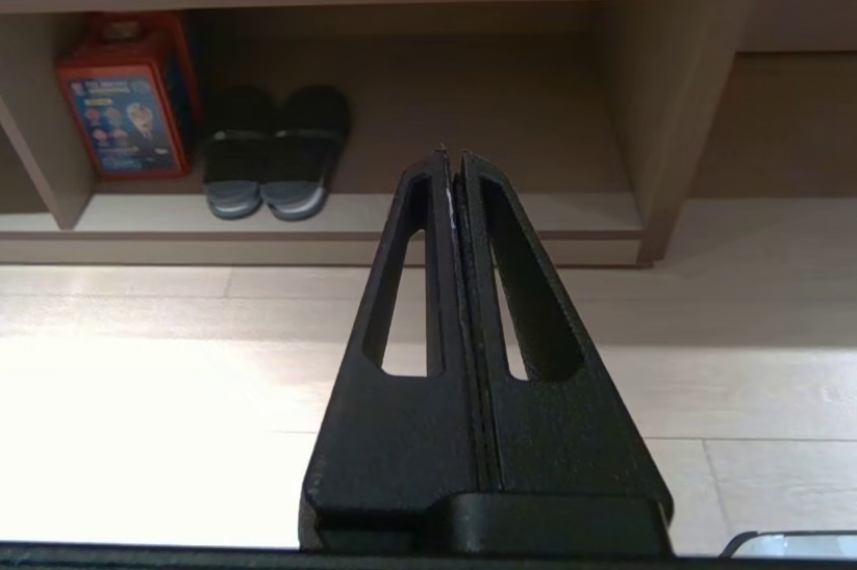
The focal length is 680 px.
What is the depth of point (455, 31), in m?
1.255
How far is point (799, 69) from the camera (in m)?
1.245
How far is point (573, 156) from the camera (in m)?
1.005
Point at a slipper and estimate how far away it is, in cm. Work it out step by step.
Location: (313, 115)
Edge pixels: (273, 145), (337, 160)
Size in pixels = sqrt((337 - 273)^2 + (160 - 145)^2) = 66 px
Actual size: about 9.7 cm
Depth = focal length * actual size / size in pixels = 680 * 9.7 / 66 = 99.9 cm
